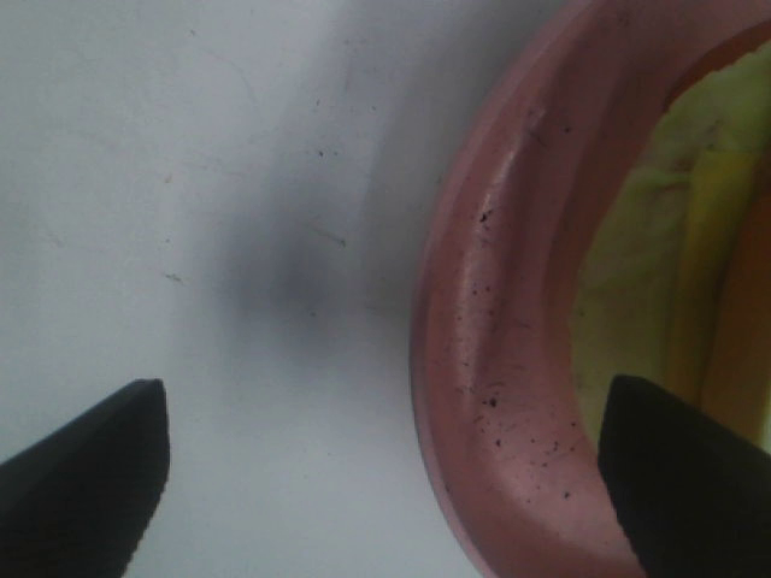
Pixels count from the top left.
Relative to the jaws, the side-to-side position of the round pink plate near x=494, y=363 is 3.1 centimetres right.
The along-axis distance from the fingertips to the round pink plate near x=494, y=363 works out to 4.5 centimetres.
